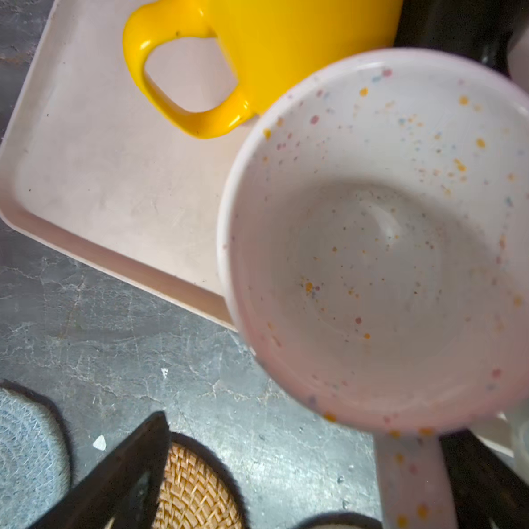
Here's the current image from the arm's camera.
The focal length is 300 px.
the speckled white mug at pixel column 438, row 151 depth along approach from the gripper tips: 4 centimeters
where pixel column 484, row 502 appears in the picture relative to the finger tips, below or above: below
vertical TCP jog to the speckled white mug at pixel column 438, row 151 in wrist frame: 7 centimeters up
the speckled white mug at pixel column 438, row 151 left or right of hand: right
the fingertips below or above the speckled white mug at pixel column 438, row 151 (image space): below
